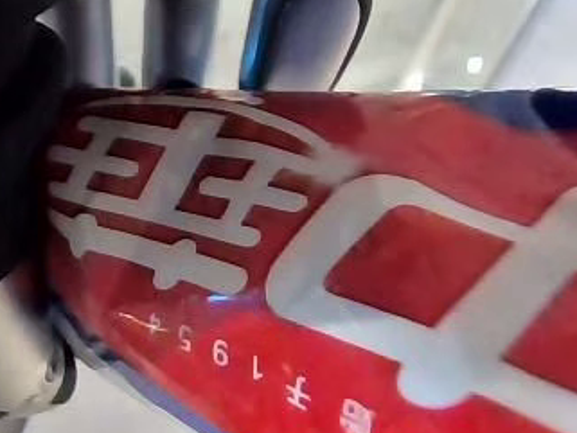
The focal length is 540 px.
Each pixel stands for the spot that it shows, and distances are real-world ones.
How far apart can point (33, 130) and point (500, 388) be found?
56mm

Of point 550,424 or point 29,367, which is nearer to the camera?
point 550,424

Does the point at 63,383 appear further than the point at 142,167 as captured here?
Yes

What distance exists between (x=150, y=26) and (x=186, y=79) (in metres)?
0.014

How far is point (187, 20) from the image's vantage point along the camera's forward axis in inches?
4.05

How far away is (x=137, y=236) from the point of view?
66 millimetres

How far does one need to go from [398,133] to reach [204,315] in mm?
31

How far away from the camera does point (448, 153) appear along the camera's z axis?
0.064 metres

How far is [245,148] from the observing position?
0.068m

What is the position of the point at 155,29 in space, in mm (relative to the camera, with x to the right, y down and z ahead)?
(-27, -39, 107)

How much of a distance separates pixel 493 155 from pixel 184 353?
41 millimetres

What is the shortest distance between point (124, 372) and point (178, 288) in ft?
0.051

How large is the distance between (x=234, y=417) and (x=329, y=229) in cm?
2.5

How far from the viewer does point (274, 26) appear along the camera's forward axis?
91 millimetres

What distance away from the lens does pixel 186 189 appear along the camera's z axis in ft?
0.219

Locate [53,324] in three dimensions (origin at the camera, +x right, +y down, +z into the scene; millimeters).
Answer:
(-36, 17, 79)

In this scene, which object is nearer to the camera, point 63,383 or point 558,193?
point 558,193

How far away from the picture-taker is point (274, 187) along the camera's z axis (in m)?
0.065

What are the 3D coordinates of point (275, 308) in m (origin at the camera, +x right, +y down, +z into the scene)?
(-0.002, 0.010, 0.062)

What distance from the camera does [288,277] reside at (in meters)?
0.062

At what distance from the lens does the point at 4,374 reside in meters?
0.076
